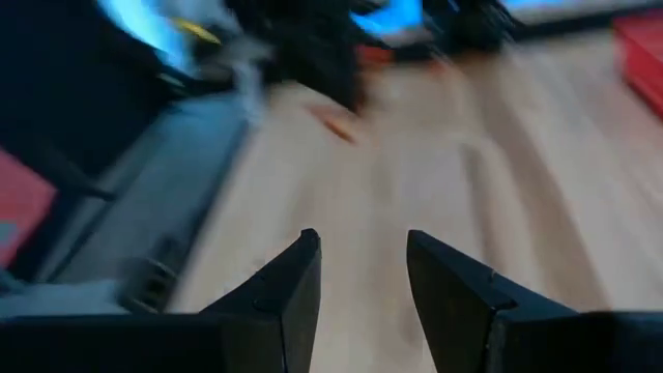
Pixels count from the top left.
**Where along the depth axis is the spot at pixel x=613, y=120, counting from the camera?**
38.6 cm

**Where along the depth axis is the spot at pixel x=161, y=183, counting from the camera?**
51.3 cm

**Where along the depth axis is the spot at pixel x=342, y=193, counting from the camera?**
41.1 cm

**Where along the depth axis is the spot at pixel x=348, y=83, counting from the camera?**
22.8 cm

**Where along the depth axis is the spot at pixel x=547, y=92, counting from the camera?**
44.6 cm

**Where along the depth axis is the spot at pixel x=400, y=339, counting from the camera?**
27.9 cm

